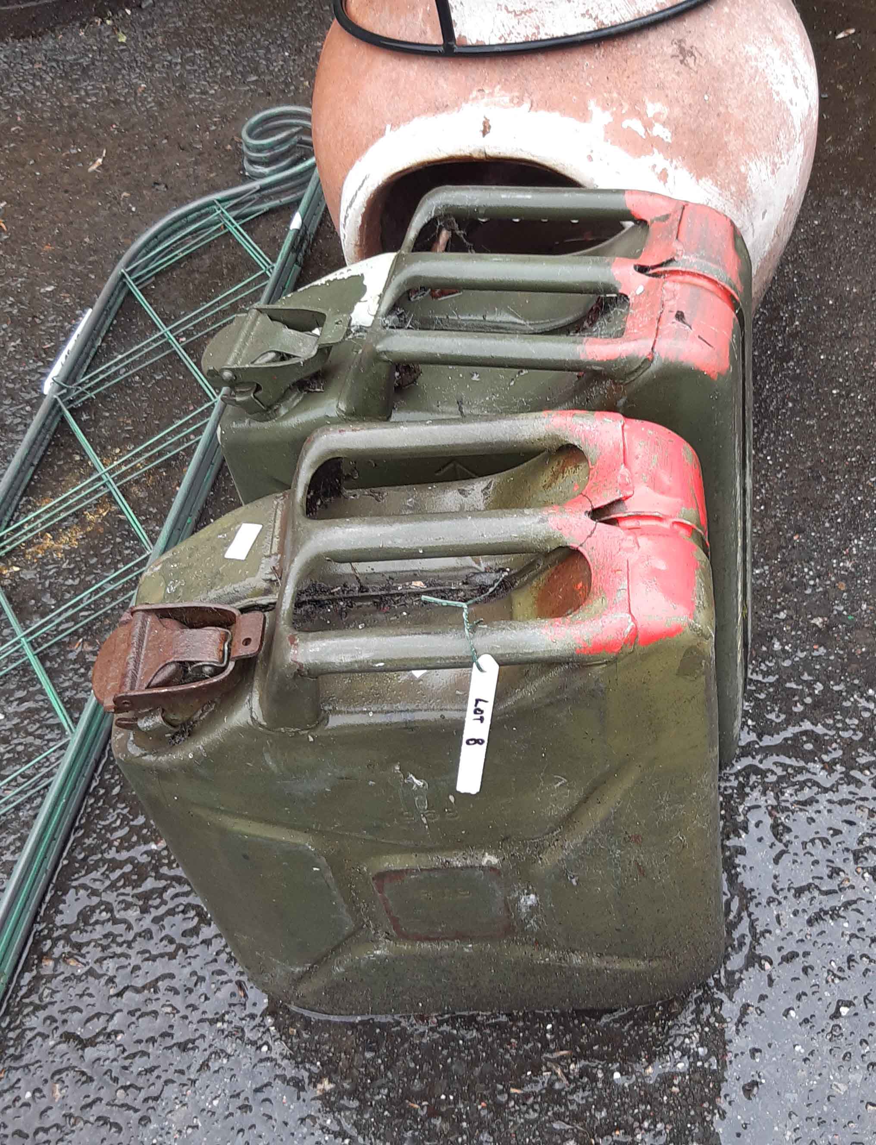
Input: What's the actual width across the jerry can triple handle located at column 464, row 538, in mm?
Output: about 121 mm
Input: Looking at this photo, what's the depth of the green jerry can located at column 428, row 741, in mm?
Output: about 821 mm
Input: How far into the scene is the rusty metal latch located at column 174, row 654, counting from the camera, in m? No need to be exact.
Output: about 0.82 m
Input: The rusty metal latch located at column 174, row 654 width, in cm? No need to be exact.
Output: about 6 cm
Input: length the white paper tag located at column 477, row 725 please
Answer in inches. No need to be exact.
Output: about 3 in
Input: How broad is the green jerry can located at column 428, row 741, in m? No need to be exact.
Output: about 0.34 m
